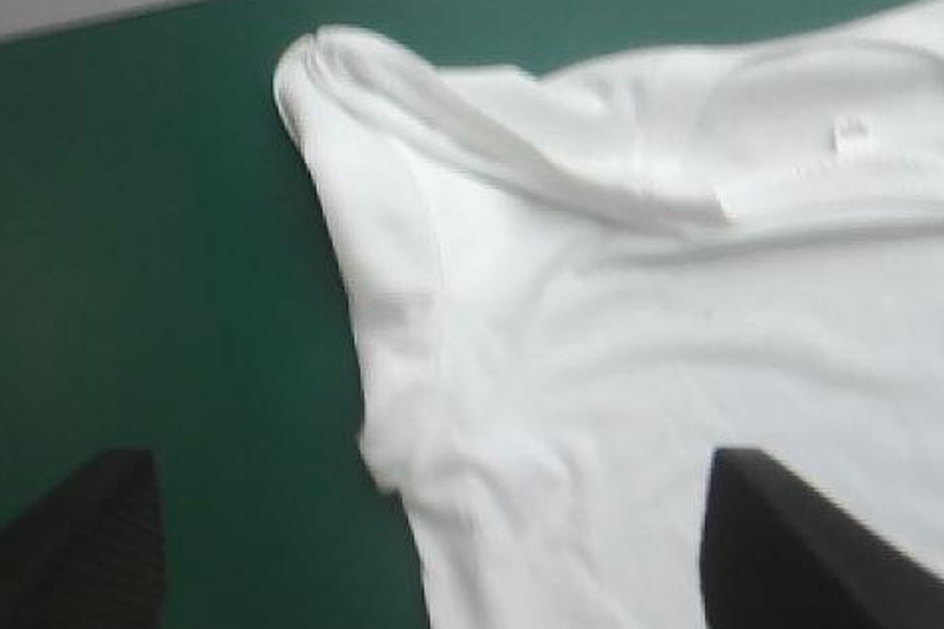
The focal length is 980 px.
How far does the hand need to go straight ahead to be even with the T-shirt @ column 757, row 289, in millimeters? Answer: Roughly 268 mm.
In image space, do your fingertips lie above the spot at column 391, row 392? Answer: No.
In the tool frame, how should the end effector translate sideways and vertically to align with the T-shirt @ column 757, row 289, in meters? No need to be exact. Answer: Right 0.13 m; down 0.08 m.
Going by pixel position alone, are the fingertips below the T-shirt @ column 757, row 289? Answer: Yes.
